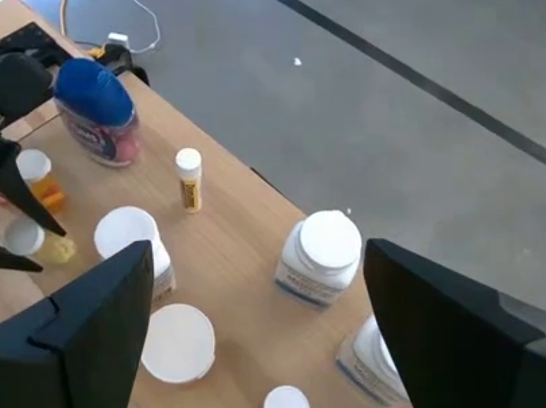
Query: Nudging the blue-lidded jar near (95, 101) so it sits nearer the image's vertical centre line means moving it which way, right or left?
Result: Right.
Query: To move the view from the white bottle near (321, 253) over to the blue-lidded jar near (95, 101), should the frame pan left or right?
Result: Left.
